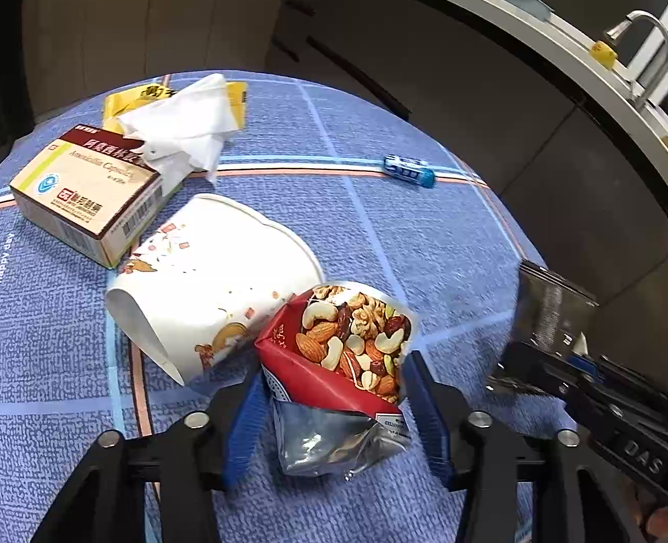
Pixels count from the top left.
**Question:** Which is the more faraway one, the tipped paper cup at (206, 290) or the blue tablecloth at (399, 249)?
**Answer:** The blue tablecloth is the more distant one.

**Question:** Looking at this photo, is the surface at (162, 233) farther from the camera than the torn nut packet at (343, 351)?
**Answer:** yes

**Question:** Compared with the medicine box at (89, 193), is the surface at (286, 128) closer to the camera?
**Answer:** no

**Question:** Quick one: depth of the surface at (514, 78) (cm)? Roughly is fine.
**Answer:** The camera is 48 cm from the surface at (514, 78).

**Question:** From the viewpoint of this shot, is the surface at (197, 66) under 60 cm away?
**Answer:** no

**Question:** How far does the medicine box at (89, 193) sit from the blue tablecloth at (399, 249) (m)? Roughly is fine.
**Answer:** Estimated: 0.20 m.

